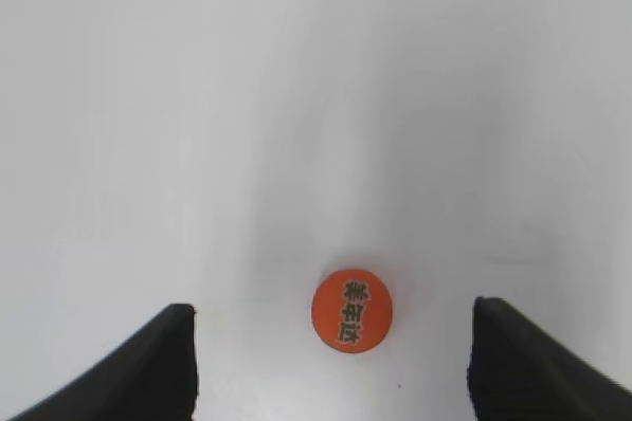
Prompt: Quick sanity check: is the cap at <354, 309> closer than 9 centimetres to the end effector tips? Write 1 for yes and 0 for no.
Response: 1

